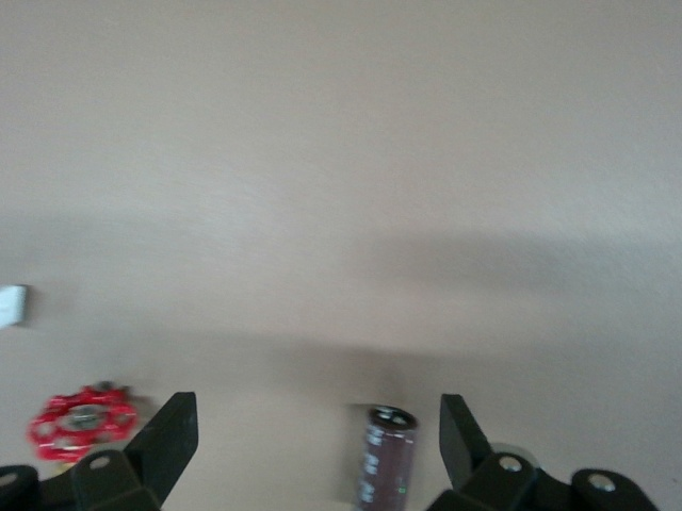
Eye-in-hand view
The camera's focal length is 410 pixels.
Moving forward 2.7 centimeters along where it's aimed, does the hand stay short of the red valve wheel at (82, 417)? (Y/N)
Y
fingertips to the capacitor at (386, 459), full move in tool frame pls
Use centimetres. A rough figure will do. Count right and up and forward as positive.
(3, -5, 6)
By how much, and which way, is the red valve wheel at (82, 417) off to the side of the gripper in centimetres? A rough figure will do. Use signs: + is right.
-14
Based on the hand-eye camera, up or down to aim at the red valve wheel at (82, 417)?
down
